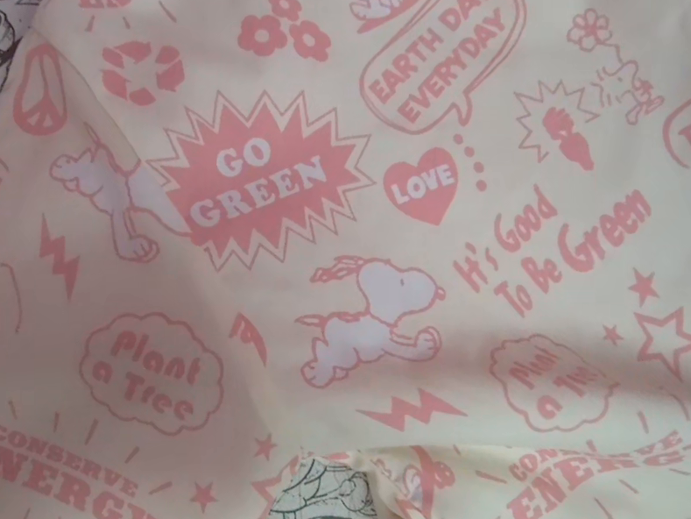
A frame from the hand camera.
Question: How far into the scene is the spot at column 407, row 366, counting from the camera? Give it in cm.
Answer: 20.5 centimetres

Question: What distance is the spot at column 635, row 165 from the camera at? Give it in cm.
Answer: 23.1 centimetres

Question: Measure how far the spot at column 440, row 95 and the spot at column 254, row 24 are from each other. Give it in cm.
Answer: 7.1 centimetres

